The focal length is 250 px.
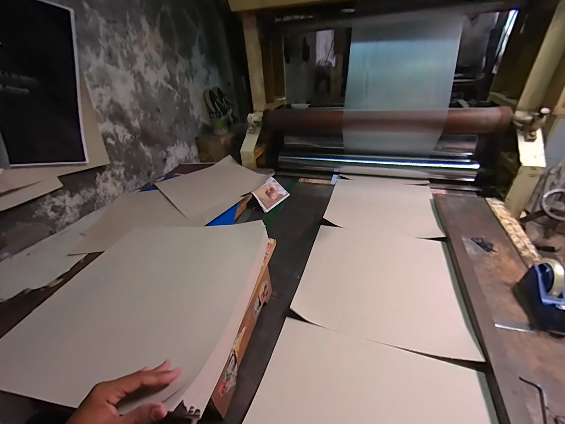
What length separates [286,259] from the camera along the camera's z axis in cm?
90.8

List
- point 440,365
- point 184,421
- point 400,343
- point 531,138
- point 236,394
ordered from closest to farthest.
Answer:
point 184,421 < point 236,394 < point 440,365 < point 400,343 < point 531,138

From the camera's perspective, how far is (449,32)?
102.6 cm

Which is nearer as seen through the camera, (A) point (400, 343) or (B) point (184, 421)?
(B) point (184, 421)

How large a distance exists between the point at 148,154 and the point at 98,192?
0.315m

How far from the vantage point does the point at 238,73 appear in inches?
71.87

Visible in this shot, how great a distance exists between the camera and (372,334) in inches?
27.47

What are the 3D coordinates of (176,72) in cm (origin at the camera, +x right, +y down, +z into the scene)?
(-57.6, -76.1, 137.9)

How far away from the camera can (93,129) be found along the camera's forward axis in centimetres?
98.7

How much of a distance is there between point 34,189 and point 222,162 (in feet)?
2.536

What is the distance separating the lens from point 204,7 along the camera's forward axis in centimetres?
149.9

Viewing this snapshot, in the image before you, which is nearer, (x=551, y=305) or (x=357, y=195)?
(x=551, y=305)

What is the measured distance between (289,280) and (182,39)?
1.393 m

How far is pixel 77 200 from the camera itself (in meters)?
1.034

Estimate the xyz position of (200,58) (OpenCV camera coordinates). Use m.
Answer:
(-0.498, -0.933, 1.544)

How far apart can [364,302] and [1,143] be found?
45.11 inches

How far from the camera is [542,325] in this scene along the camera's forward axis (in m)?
0.606

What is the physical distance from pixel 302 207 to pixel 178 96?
3.179ft

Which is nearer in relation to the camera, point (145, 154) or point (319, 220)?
point (319, 220)

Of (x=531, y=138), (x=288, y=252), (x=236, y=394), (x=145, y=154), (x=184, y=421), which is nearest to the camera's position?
(x=184, y=421)

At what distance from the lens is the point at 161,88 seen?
1.304m

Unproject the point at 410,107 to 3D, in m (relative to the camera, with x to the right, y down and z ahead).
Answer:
(0.601, -0.492, 1.192)

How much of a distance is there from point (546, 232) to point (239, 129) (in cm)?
249.4
